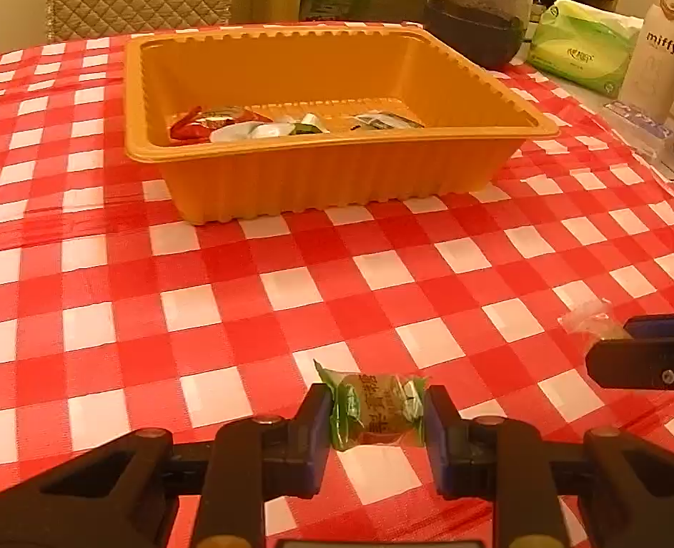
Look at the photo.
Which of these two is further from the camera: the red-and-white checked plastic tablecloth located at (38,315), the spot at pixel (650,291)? The spot at pixel (650,291)
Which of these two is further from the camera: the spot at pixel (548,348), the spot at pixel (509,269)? The spot at pixel (509,269)
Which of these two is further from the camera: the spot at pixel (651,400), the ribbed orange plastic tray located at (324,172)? The ribbed orange plastic tray located at (324,172)
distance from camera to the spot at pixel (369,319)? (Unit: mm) 279 millimetres
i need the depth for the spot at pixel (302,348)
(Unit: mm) 260 millimetres
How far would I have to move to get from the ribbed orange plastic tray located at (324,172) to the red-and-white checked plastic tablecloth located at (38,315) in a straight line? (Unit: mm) 182 millimetres
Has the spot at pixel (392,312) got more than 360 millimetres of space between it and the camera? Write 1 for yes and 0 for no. 0
